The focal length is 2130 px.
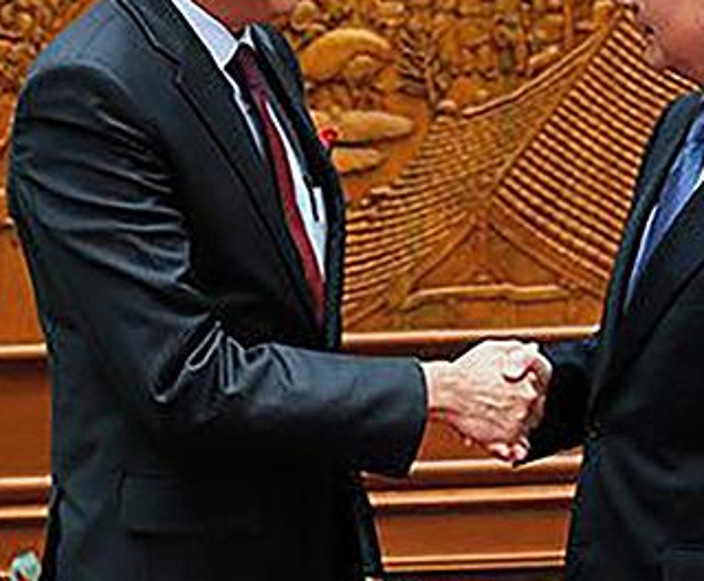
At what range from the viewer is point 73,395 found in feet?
7.97

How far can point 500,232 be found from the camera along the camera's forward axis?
4114 millimetres

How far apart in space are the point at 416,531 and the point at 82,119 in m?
1.93

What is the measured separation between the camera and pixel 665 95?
4.11 meters

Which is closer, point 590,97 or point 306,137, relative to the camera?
point 306,137

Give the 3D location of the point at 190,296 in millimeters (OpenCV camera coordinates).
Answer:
(-173, 6, 2304)

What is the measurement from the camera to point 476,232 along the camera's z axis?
13.5ft

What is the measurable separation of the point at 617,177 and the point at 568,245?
0.16 m

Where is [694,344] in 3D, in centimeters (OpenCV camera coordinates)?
(36, 6, 220)

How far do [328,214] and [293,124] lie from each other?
0.40ft

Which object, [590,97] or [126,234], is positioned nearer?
[126,234]

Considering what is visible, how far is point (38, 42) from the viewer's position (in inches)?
159

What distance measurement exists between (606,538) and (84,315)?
0.62m

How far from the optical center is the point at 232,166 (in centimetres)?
240

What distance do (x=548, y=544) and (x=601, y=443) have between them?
5.88 ft

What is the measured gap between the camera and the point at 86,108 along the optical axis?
92.2 inches

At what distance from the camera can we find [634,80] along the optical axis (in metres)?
4.10

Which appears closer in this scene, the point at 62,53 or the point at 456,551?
the point at 62,53

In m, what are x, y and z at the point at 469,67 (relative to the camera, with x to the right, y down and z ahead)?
(0.23, -0.43, 4.10)

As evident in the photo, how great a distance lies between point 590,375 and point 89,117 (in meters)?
0.71

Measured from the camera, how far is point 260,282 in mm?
2407
